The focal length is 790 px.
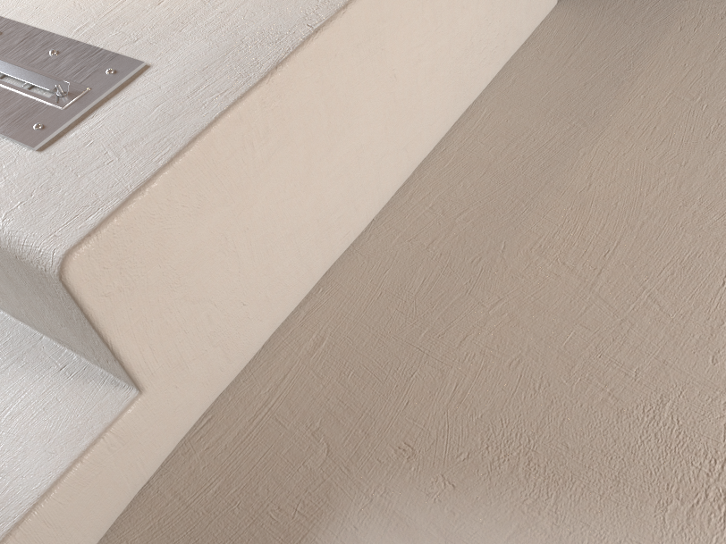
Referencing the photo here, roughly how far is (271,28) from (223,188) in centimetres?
38

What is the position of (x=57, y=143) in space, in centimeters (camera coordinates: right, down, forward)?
(-58, -25, 154)

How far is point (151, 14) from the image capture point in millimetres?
1817

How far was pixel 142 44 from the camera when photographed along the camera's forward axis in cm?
174

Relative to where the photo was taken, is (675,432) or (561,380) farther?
(561,380)

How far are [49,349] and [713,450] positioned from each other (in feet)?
4.47

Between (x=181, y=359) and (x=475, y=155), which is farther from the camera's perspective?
(x=475, y=155)

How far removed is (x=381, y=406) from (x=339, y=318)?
0.27m

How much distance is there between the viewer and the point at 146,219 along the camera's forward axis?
56.5 inches

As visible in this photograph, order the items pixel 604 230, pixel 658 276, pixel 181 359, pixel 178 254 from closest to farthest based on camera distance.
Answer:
1. pixel 178 254
2. pixel 181 359
3. pixel 658 276
4. pixel 604 230

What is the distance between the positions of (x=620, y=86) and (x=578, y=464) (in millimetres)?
1217

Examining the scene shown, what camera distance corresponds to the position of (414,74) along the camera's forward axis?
78.4 inches

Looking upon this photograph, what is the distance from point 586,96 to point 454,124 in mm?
391

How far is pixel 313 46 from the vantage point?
165 cm

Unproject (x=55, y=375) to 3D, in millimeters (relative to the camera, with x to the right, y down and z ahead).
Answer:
(-627, 212, 1660)

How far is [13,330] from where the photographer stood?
1768 millimetres

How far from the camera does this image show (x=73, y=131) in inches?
61.5

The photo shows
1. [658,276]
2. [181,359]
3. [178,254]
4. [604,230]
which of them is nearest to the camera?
[178,254]

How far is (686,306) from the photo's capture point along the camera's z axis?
68.3 inches

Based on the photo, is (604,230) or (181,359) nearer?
(181,359)

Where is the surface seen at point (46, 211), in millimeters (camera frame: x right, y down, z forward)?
(-554, -107, 1415)

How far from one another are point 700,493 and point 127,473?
112 cm

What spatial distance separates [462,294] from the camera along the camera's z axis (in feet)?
6.13
